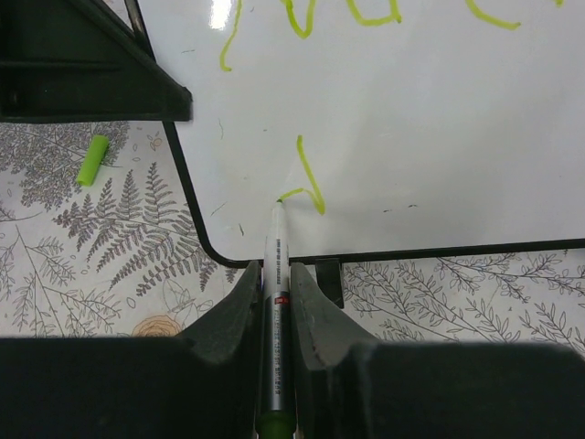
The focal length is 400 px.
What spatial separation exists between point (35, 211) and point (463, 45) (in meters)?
0.31

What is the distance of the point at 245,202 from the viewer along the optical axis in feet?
0.71

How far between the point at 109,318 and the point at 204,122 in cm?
15.0

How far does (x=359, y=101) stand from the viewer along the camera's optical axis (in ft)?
0.60

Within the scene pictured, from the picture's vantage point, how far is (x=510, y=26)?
160 millimetres

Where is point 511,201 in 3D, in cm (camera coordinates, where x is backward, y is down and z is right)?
(-19.9, -0.9, 10.9)

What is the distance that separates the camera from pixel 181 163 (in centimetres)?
21.1

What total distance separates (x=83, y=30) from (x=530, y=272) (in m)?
0.26

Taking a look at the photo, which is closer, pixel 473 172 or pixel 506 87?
pixel 506 87

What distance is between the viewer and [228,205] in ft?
0.72

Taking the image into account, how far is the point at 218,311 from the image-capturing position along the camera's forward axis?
0.316 ft

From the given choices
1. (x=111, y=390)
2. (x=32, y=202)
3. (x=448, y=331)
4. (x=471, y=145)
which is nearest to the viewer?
(x=111, y=390)

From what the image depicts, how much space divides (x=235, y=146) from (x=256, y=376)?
130mm

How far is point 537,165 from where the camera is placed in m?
0.19

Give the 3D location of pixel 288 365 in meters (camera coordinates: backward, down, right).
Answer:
(-0.102, 0.038, -0.001)

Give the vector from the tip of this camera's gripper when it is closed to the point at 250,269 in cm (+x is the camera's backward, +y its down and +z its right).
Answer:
(1.3, -0.3, -0.9)

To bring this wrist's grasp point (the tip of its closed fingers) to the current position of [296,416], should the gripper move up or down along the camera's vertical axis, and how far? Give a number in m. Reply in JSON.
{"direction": "down", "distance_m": 0.027}

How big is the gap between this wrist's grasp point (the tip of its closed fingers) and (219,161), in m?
0.08

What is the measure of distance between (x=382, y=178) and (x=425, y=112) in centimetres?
3.7

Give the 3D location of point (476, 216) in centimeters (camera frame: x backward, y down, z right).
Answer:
(-20.5, -0.2, 9.4)

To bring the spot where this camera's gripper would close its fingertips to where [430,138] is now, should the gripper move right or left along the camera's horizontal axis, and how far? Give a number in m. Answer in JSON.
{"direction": "right", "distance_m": 0.070}

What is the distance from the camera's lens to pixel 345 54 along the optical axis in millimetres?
173

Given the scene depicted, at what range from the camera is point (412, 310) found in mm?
231

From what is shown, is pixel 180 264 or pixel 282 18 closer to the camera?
pixel 282 18

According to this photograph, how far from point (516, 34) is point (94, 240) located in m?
0.28

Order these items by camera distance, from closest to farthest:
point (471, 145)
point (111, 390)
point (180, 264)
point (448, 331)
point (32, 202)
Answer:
point (111, 390) < point (471, 145) < point (448, 331) < point (180, 264) < point (32, 202)

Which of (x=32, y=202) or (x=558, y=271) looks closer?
(x=558, y=271)
